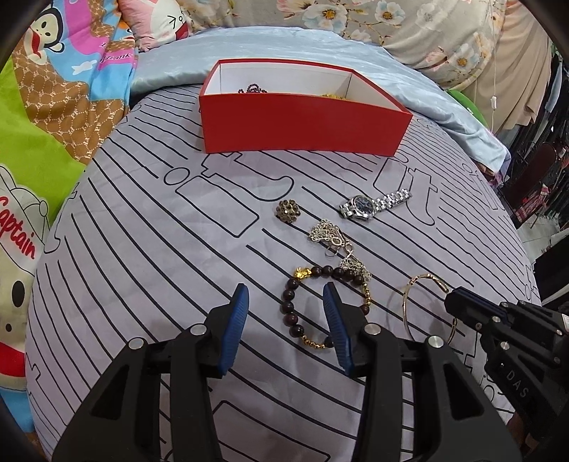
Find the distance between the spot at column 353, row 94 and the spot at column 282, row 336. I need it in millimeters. approximately 370 millimeters
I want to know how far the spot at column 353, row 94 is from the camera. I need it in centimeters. approximately 30.8 centimeters
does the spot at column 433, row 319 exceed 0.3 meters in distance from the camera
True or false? false
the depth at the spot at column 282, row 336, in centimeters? approximately 12.3 centimeters
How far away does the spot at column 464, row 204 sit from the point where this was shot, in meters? approximately 0.217 meters
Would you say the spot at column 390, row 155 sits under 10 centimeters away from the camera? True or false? false
